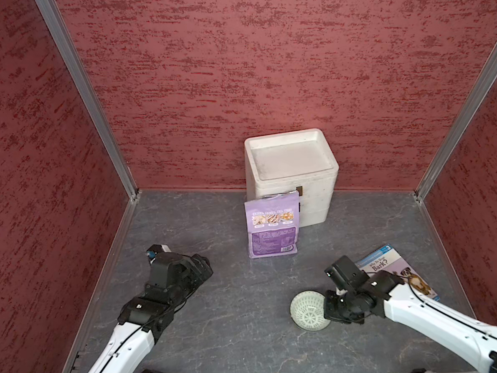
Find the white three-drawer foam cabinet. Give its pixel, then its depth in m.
(306, 163), 0.989 m
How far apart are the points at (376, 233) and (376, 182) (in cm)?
24.6
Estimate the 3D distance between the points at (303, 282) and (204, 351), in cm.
36.4
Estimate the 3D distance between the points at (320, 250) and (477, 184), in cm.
53.5
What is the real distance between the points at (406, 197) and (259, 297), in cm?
73.8
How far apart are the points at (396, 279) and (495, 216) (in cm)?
52.3
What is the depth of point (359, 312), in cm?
67.7
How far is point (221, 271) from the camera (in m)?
1.006
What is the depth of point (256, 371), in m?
0.808
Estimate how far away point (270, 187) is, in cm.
93.2
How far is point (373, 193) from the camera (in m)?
1.232
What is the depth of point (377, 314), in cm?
59.3
